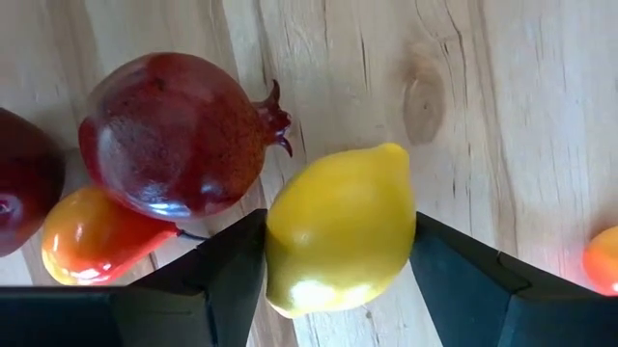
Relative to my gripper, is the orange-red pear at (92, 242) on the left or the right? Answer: Left.
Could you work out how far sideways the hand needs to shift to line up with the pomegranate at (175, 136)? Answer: 4 centimeters left.
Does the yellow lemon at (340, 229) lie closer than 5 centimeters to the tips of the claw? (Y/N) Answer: Y.
